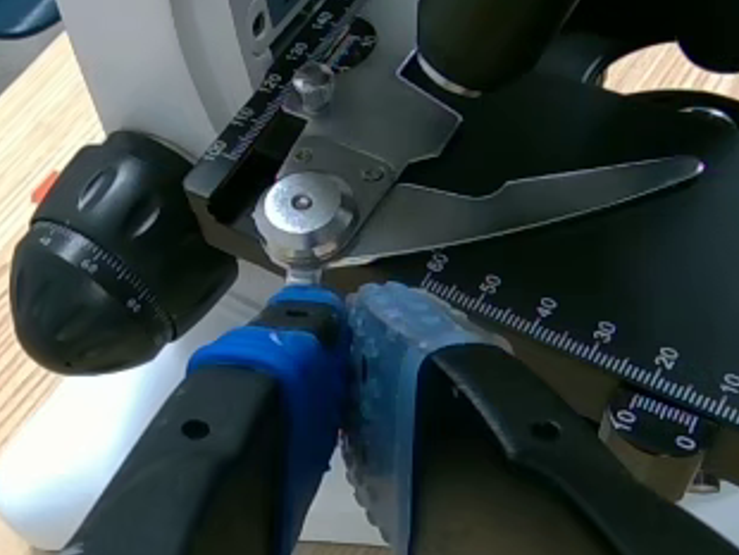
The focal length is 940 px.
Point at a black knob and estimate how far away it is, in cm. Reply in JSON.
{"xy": [115, 267], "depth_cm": 22.7}
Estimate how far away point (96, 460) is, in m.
0.301
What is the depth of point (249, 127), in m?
0.182
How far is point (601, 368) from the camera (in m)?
0.143
